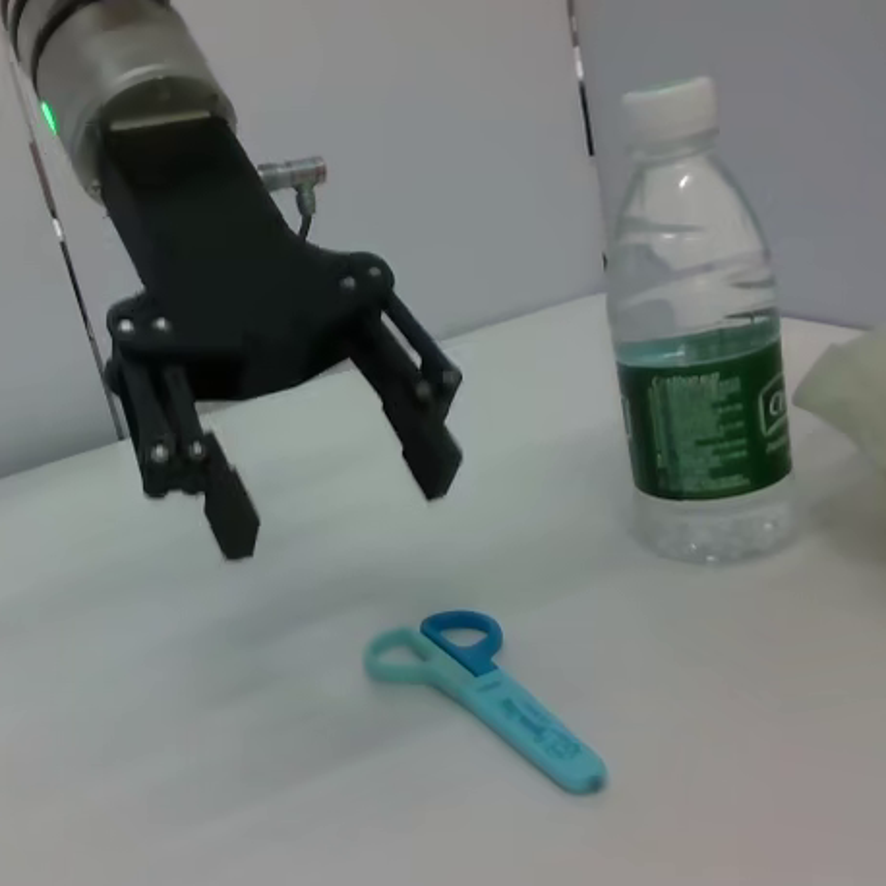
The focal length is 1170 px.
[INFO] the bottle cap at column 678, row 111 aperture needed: 2 cm
